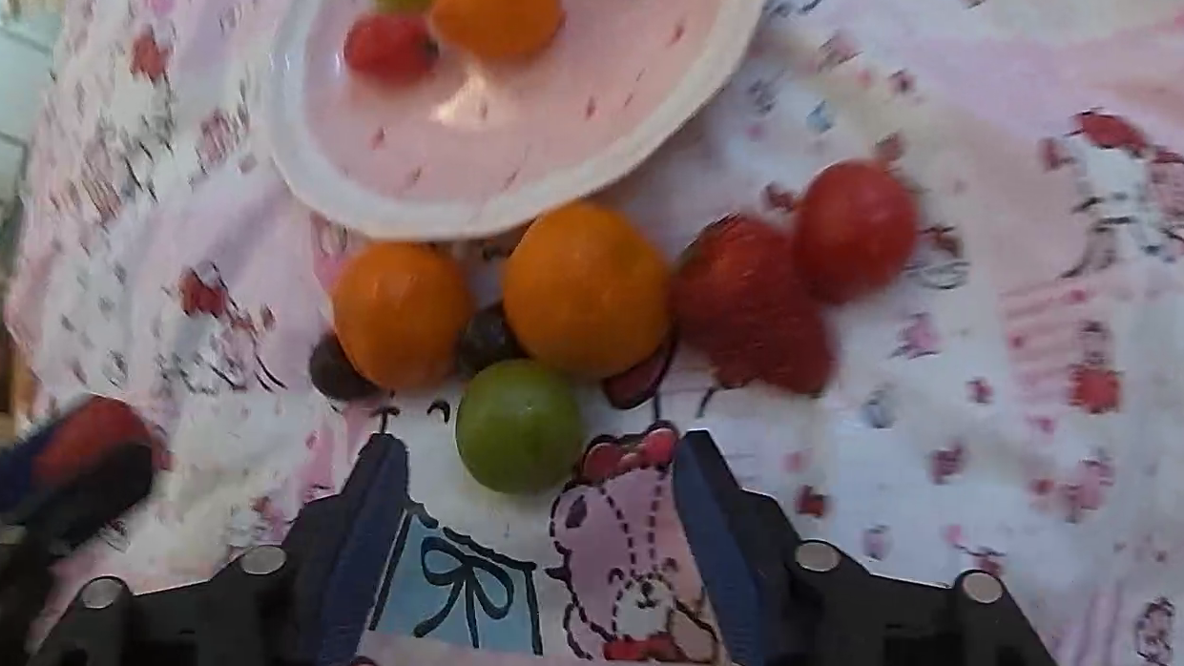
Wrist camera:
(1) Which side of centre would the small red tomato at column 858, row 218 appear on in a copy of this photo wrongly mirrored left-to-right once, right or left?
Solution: left
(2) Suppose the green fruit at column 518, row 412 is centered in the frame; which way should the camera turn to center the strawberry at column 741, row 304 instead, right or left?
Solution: right
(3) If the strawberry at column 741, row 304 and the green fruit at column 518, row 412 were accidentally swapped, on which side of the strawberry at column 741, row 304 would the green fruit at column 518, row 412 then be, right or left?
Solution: right
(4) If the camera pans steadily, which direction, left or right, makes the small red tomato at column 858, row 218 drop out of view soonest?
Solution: left
